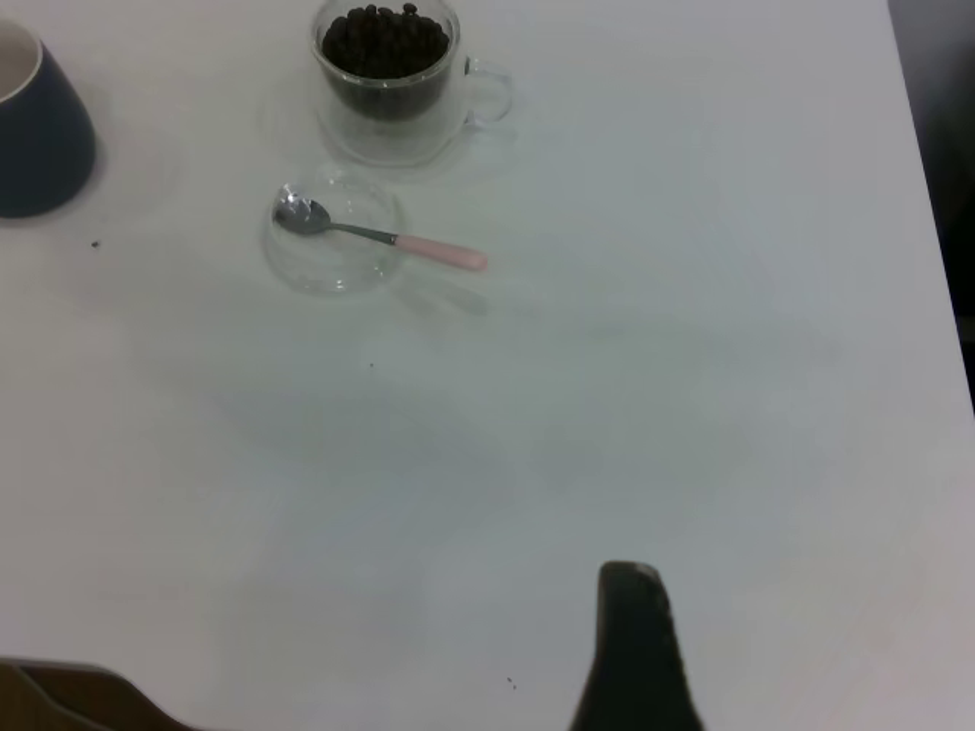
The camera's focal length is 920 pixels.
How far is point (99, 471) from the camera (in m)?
0.48
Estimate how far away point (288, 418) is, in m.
0.50
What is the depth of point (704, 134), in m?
0.61
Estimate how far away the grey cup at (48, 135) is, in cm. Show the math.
True span ≈ 9.4 cm
Endpoints: (48, 52), (48, 212)
Apparent span = 212 - 52 = 160 px
Depth = focal length · true span / apparent span = 920 · 9.4 / 160 = 54.0 cm
